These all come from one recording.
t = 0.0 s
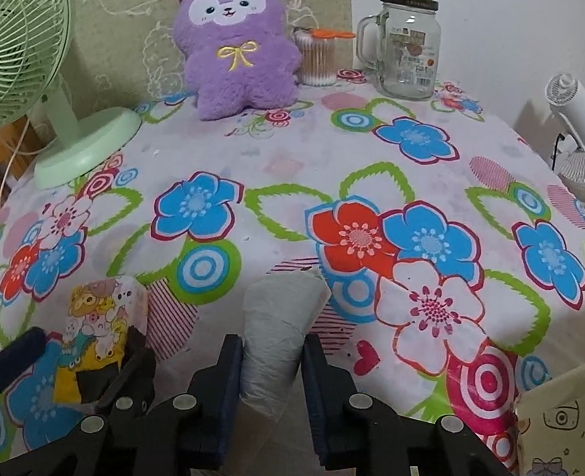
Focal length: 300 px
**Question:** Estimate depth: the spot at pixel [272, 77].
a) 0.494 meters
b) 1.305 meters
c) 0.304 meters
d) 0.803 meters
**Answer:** c) 0.304 meters

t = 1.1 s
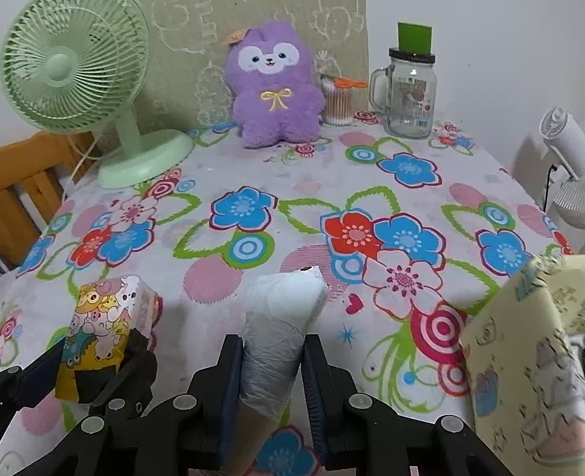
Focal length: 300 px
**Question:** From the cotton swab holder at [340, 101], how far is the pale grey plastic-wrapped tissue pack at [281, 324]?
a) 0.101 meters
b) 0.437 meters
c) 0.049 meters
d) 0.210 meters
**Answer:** b) 0.437 meters

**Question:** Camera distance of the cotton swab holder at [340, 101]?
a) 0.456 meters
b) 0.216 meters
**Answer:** a) 0.456 meters

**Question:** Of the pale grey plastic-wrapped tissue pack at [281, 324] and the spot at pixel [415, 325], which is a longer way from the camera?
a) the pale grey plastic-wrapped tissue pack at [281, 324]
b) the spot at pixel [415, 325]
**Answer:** b) the spot at pixel [415, 325]

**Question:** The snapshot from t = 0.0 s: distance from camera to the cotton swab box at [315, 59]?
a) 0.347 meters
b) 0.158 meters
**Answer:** a) 0.347 meters

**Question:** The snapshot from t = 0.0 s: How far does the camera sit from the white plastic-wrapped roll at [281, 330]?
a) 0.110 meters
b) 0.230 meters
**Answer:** a) 0.110 meters

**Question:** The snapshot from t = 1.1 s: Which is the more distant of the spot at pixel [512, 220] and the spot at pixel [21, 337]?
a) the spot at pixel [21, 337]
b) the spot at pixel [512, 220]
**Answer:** b) the spot at pixel [512, 220]

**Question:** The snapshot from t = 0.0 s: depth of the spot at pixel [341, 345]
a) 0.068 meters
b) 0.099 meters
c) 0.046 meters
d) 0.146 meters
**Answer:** d) 0.146 meters

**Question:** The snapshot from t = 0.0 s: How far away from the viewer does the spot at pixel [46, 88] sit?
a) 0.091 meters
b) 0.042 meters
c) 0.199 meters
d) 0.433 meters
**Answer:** c) 0.199 meters

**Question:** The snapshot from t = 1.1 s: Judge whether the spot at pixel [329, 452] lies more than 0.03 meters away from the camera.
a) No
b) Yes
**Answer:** b) Yes

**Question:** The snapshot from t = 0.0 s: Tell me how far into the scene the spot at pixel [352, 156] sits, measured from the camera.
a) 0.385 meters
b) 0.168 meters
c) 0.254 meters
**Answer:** c) 0.254 meters

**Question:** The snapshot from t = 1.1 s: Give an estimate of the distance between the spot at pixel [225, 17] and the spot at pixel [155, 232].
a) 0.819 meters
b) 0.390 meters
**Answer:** b) 0.390 meters

